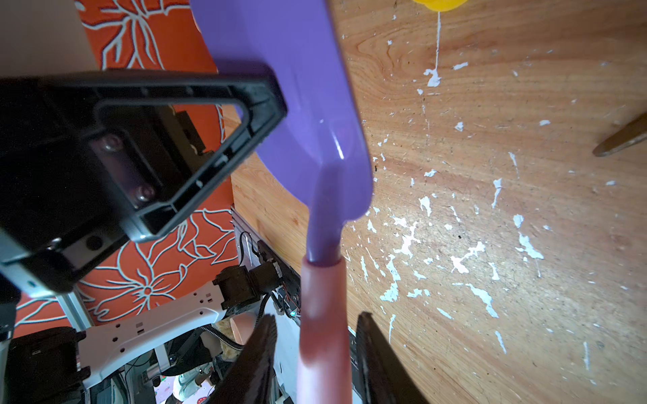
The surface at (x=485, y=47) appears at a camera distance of 16.4 cm.
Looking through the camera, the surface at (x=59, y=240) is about 9.7 cm away.
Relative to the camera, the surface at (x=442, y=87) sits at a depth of 19.1 cm.
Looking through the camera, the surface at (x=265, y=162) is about 11.7 cm away.
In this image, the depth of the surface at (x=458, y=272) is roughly 21.6 cm.
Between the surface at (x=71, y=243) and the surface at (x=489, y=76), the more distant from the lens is the surface at (x=489, y=76).
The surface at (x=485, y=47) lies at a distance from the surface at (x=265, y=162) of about 17.7 cm.
